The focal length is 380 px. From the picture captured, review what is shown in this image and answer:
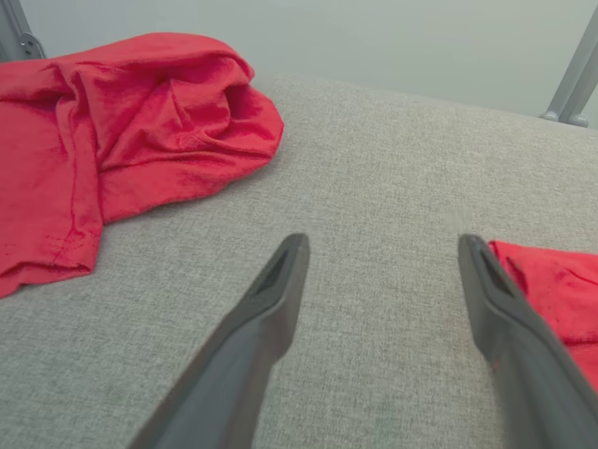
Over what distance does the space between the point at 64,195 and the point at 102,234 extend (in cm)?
2.5

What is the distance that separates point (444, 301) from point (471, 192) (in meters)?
0.09

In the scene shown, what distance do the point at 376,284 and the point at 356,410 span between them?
6.0 cm

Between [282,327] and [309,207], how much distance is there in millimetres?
137

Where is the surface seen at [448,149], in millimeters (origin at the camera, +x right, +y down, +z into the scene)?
(111, -56, 267)

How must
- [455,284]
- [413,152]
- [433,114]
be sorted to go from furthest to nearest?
1. [433,114]
2. [413,152]
3. [455,284]

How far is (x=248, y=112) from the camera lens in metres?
0.24

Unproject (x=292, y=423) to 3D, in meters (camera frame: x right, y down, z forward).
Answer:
(-0.002, 0.074, 0.142)

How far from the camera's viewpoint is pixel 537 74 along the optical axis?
596 mm

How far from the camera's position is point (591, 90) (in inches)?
23.26

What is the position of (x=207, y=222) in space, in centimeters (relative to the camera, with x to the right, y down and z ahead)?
(-4.7, -0.1, 21.3)

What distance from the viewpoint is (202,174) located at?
0.21 m

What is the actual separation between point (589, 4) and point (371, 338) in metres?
0.66

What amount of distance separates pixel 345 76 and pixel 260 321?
0.66m

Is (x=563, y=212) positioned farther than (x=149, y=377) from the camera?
Yes

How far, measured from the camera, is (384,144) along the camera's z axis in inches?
10.59

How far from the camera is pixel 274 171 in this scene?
24.5 centimetres

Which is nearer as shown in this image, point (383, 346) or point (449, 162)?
point (383, 346)

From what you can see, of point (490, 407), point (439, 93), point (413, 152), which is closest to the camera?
point (490, 407)

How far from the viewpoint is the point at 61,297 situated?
18.4cm

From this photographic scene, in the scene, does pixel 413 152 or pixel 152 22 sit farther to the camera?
pixel 152 22

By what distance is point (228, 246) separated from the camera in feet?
0.66

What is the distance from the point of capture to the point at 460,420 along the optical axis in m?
0.14
